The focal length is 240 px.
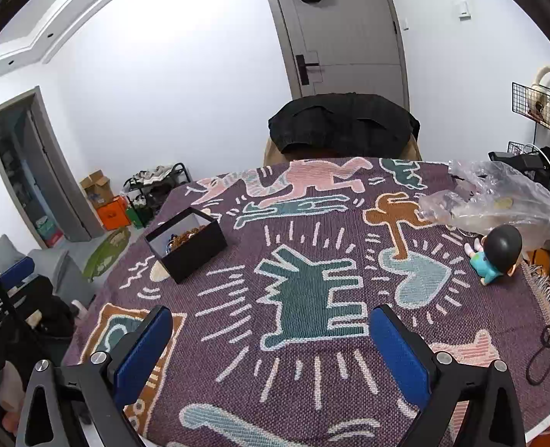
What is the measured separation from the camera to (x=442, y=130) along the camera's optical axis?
1.07 m

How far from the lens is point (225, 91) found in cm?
158.3

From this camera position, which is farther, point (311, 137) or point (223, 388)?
point (311, 137)

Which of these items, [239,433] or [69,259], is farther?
[69,259]

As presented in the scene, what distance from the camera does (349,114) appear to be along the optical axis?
0.69 metres

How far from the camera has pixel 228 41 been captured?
1.33m

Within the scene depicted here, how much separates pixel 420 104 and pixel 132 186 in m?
2.43

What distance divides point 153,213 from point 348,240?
2.18 metres

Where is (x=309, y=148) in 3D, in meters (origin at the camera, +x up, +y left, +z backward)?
(0.245, -0.112, -0.743)

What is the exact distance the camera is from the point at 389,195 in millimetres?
448

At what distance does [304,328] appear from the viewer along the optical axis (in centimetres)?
26.2

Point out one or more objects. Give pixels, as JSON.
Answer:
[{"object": "clear plastic bag", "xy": [493, 202]}]

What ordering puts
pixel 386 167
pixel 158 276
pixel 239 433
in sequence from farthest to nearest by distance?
pixel 386 167
pixel 158 276
pixel 239 433

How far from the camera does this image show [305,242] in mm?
390

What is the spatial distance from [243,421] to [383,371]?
155mm

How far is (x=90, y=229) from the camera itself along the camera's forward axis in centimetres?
230.8

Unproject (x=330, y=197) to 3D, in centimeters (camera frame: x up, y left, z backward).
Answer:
(5.6, -11.7, -48.7)

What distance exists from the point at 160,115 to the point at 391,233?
201.8 centimetres
